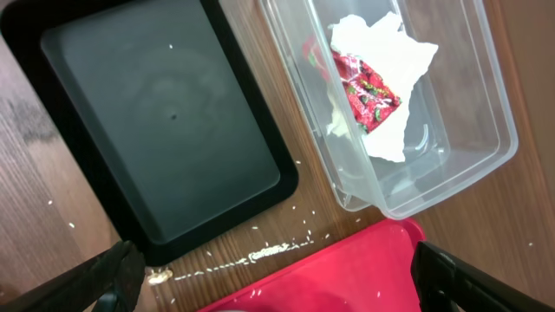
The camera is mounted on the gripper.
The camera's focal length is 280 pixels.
Question: How far do you reckon pixel (54, 61) is from pixel (477, 82) (mm)? Just the number.
Answer: 456

Question: Does the gap between the lens and pixel (280, 276) exceed 100 millimetres? Return a boolean.
Answer: True

Question: Could you estimate how much farther pixel (477, 82) is from the camera than pixel (54, 61) (mm)? Just the number.
Answer: 42

Question: Range to pixel (16, 178) (mm)? Just the number.
Answer: 277

Question: Check: pixel (298, 86) nearer than 800 millimetres to camera? Return a boolean.
Answer: True

Question: Pixel (283, 243) is less than 700 millimetres from camera, true? Return a boolean.
Answer: True

Question: Pixel (298, 86) is how far from pixel (280, 276) (mm)? Just the number.
Answer: 236

